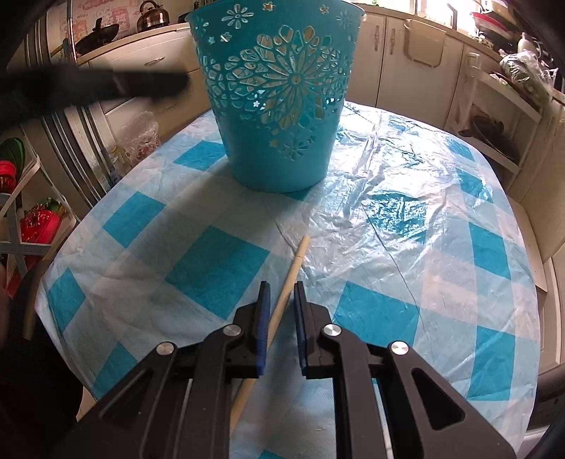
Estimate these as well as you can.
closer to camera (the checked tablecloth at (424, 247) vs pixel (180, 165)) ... The checked tablecloth at (424, 247)
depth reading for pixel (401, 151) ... 234 mm
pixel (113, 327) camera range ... 107 mm
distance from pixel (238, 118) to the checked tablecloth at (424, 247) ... 171 mm
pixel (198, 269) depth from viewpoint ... 140 mm
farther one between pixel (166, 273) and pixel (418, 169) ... Pixel (418, 169)
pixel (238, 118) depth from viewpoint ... 132 mm
